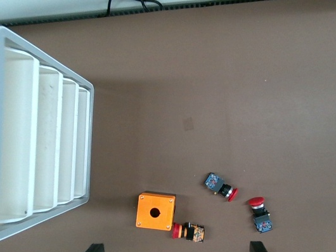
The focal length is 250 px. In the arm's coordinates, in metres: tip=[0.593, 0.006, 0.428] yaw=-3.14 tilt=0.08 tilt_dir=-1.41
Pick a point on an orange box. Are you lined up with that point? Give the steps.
Orange box: at (155, 211)
Spot straight below the gripper: (192, 178)
Error right in the picture ≈ -0.082 m
Error up in the picture ≈ -0.067 m
Picture right, in the arm's axes = (cos(yaw), sin(yaw)) = (cos(-3.14), sin(-3.14)) = (-1.000, -0.002)
Picture up, in the arm's axes = (-sin(yaw), cos(yaw)) = (0.002, -1.000)
Move = error right × picture right + error up × picture up = -0.082 × (-1.000, -0.002) + (-0.067) × (0.002, -1.000) = (0.082, 0.067) m
New position = tip + move = (0.593, 0.006) + (0.082, 0.067) = (0.675, 0.073) m
Distance to move = √(0.082² + 0.067²) = 0.106 m
Lined up (within 0.02 m)? 0.106 ≥ 0.02, so no
